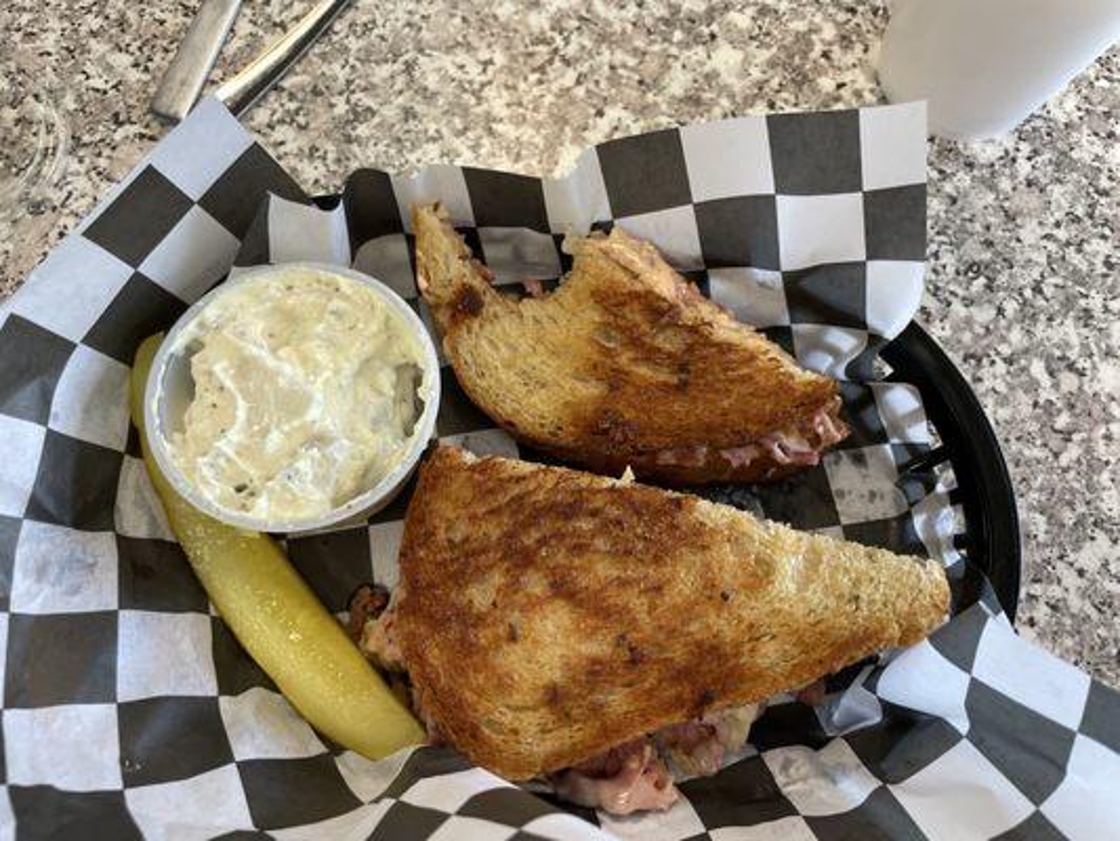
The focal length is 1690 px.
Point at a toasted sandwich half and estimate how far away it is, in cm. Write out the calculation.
Pixel: (618, 621)
Edges: (362, 617), (934, 625)
Size in the image = √((934 − 362)² + (625 − 617)²) = 572 px
Real size ≈ 14.3 cm
Distance from the camera = focal length × real size ÷ size in the image = 1690 × 14.3 ÷ 572 = 42.2 cm
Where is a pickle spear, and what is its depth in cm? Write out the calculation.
Pixel: (282, 617)
Edges: (131, 385), (383, 755)
Size in the image = √((383 − 131)² + (755 − 385)²) = 448 px
Real size ≈ 11.7 cm
Distance from the camera = focal length × real size ÷ size in the image = 1690 × 11.7 ÷ 448 = 44.1 cm
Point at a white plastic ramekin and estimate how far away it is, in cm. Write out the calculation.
Pixel: (181, 392)
Edges: (146, 404), (438, 408)
Size in the image = √((438 − 146)² + (408 − 404)²) = 292 px
Real size ≈ 7.6 cm
Distance from the camera = focal length × real size ÷ size in the image = 1690 × 7.6 ÷ 292 = 44.0 cm
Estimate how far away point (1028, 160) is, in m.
0.498
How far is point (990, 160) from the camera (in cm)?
49.7
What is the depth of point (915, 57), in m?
0.473
